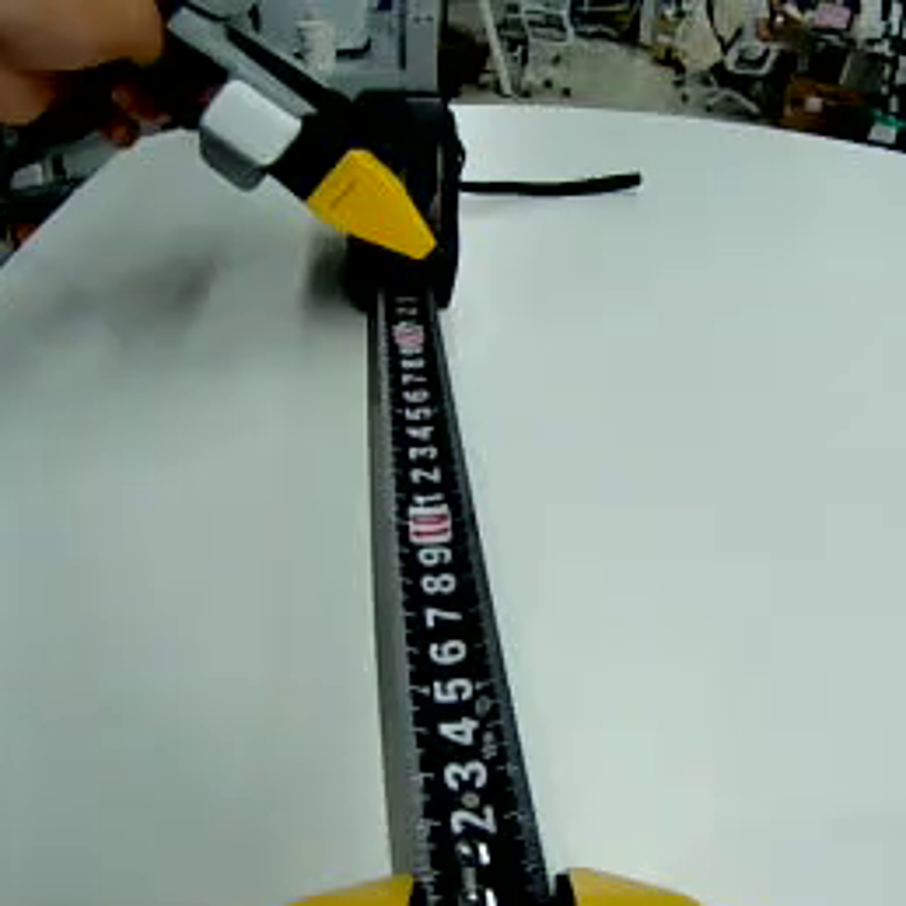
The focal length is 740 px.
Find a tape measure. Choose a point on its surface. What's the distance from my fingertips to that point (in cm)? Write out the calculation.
Where the fingertips would meet: at (527, 867), depth ≈ 12.5 cm
Tape measure: at (477, 862), depth ≈ 12.1 cm
Ahead = object depth - fingertip depth = 12.1 - 12.5 = -0.4 cm
Right of the fingertips ≈ -0.9 cm
Down from the fingertips ≈ -0.3 cm
Straight-line distance = sqrt(ahead^2 + right^2 + down^2) = sqrt((-0.4)^2 + (-0.9)^2 + (-0.3)^2) = 1.0 cm
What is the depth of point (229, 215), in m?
0.379
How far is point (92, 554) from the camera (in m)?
0.188
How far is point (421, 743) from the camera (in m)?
0.142
